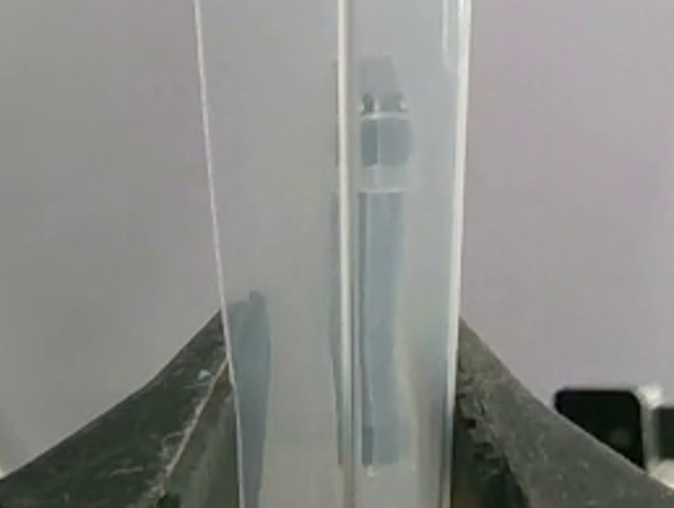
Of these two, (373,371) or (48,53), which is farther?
(48,53)

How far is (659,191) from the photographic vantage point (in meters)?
0.65

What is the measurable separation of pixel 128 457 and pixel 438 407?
0.111 ft

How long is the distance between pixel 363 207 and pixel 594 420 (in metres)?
0.37

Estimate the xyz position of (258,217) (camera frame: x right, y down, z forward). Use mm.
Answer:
(-7, -4, 99)

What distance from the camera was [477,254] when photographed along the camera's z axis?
69.1cm

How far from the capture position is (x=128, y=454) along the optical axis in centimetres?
9.3

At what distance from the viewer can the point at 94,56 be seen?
77.4 cm

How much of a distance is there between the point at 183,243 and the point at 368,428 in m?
0.67

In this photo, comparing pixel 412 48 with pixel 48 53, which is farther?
pixel 48 53

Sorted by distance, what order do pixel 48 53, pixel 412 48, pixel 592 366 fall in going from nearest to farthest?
pixel 412 48 → pixel 592 366 → pixel 48 53

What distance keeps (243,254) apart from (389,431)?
0.03 m

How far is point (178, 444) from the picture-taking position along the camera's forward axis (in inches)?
3.77

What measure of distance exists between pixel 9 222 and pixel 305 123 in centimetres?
75.0

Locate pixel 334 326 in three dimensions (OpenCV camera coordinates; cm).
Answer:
(0.0, 0.7, 10.4)

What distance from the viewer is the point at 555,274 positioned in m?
0.68

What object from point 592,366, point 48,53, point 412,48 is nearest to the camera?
point 412,48

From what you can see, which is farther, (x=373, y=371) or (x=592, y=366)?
(x=592, y=366)

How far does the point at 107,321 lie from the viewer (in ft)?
2.59

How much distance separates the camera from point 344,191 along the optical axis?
9.9cm

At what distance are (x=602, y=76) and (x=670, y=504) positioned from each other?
1.990 feet

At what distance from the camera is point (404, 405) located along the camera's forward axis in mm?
108

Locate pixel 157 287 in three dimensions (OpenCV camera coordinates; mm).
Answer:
(-135, 25, 777)
